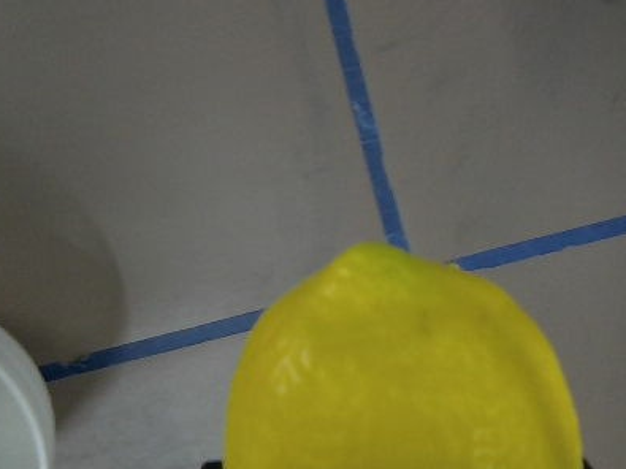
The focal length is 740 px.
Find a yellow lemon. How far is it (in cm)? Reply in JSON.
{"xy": [403, 441], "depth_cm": 12.9}
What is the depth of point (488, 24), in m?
0.36
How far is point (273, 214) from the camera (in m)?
0.38
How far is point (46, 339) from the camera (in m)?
0.39
